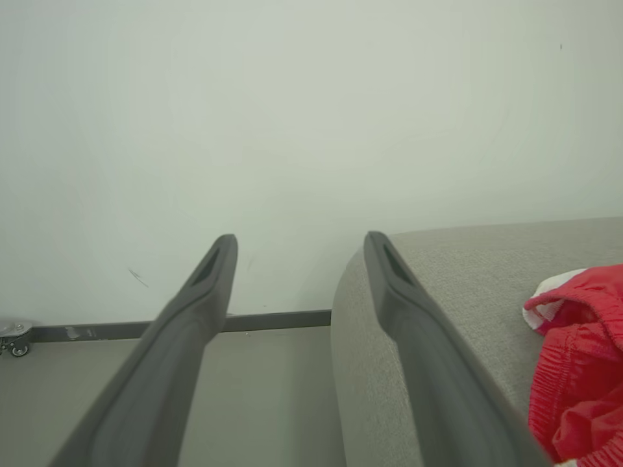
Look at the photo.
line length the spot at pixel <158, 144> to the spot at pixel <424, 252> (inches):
21.2
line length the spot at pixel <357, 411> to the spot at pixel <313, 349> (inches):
18.1
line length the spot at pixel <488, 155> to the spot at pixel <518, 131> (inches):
2.6
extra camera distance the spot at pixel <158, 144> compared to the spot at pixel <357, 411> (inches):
11.9
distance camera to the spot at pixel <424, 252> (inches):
16.9
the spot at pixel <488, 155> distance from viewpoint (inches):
27.4
